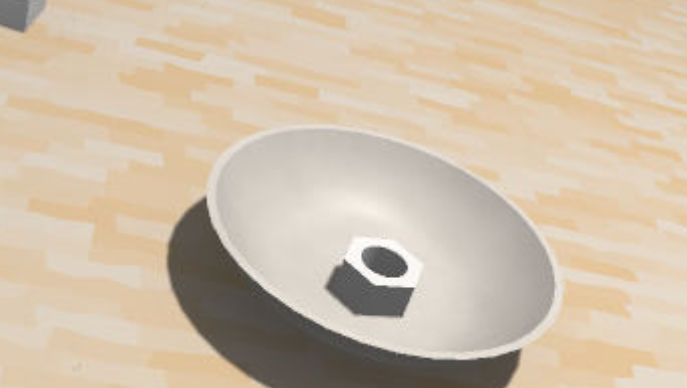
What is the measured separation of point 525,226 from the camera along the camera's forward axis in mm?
398

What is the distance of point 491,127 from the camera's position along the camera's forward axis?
0.516 metres

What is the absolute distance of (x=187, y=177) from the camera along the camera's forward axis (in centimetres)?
40.6

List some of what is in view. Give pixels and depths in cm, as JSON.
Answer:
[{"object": "bowl", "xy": [384, 194], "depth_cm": 41.6}, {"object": "nut", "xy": [374, 288], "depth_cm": 35.6}]

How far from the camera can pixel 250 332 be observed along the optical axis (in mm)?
345

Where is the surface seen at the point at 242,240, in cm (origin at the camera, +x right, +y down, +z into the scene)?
(-3.4, 1.5, 36.3)

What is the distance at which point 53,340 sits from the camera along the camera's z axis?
31.7 centimetres

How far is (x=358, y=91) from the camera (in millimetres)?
505

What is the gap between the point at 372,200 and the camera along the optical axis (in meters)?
0.414

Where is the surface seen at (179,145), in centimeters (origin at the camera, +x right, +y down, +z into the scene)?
(-6.3, -1.9, 42.2)

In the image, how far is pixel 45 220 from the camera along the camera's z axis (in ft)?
1.186
